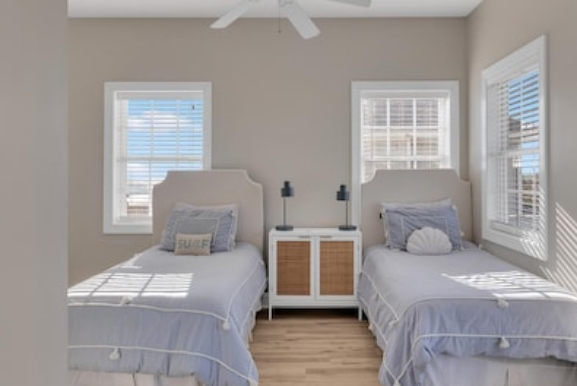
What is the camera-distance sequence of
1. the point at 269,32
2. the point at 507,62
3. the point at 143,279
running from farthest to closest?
1. the point at 269,32
2. the point at 507,62
3. the point at 143,279

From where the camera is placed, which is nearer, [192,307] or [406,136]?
[192,307]

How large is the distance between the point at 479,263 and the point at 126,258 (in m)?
3.22

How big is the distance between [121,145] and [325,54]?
2198mm

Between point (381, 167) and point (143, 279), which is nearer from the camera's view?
point (143, 279)

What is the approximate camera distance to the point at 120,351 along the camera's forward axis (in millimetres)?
2427

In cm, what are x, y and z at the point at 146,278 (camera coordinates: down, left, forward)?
(53, 88, 295)

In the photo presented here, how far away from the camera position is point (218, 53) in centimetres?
447

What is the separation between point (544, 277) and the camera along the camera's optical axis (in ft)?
10.0

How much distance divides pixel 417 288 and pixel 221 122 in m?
2.64

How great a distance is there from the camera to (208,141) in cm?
452

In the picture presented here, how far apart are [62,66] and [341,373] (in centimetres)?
235

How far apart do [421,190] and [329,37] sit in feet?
5.67

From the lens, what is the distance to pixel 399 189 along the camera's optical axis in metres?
4.34

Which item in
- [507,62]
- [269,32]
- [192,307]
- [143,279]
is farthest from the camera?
[269,32]

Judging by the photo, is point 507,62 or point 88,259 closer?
point 507,62

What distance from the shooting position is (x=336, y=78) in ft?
14.6

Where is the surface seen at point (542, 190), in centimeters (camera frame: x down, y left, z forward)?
(-2, -171, 304)

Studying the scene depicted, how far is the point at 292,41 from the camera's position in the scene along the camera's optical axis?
4440 millimetres

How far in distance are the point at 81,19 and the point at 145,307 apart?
130 inches

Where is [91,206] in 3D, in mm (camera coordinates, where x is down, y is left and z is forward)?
(126, 1910, 4575)

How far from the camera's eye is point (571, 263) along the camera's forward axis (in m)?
2.70

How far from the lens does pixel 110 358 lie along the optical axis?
2418 mm
